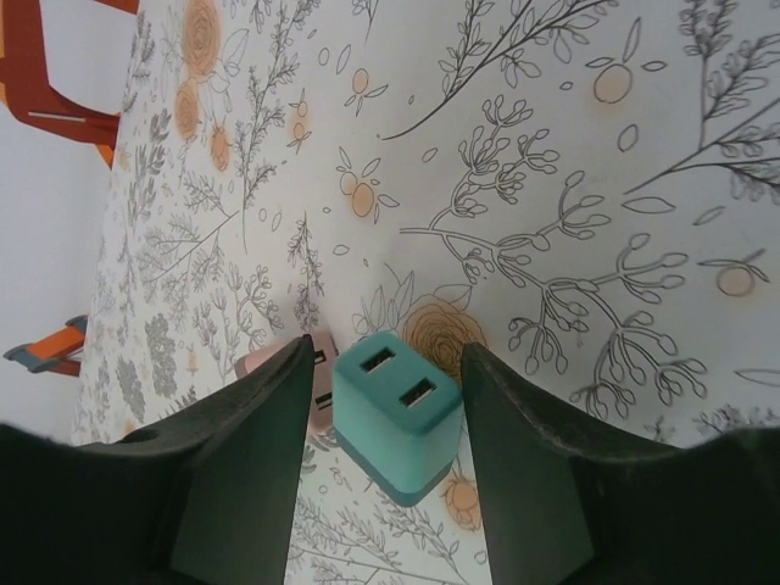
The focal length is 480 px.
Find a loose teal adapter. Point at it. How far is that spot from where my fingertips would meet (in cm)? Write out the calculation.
Where the fingertips would meet: pixel (386, 352), depth ~ 14.9 cm
Loose teal adapter: pixel (396, 414), depth ~ 13.6 cm
Ahead = object depth - fingertip depth = 13.6 - 14.9 = -1.3 cm
Right of the fingertips ~ 0.3 cm
Down from the fingertips ~ 1.6 cm
Distance = sqrt(ahead**2 + right**2 + down**2) = sqrt((-1.3)**2 + 0.3**2 + 1.6**2) = 2.1 cm
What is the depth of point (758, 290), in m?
0.105
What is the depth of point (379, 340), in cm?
15.8
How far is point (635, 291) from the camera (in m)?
0.123
